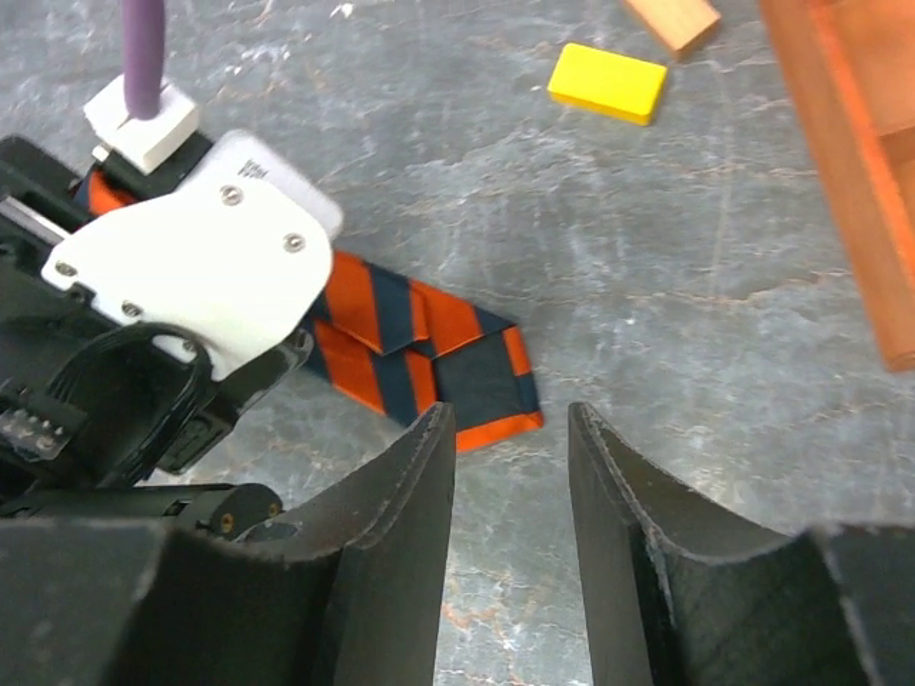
(1) Is the yellow block at [602, 82] too wide to fit between gripper fingers opened all the way to 5 centimeters?
Solution: no
(2) If the camera stays put, does the yellow block at [602, 82] need to go right or left to end up horizontally centred?
Solution: left
